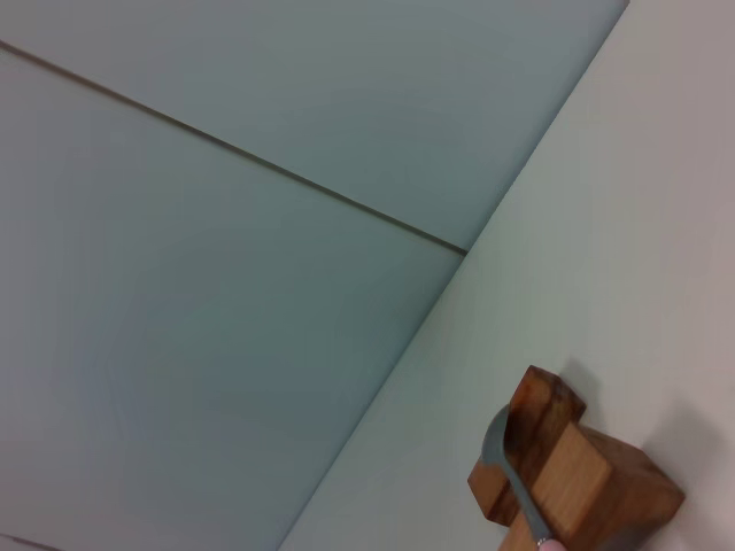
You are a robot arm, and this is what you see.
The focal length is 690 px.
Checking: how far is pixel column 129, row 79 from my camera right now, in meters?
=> That's 0.405 m.
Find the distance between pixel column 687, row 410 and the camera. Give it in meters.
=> I'd say 0.221 m.
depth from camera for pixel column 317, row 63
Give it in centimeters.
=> Roughly 40.6 cm from the viewpoint.
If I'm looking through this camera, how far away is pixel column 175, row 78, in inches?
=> About 16.0 in.
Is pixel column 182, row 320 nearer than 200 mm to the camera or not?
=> no
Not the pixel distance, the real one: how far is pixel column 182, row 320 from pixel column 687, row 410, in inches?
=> 13.8 in or so.
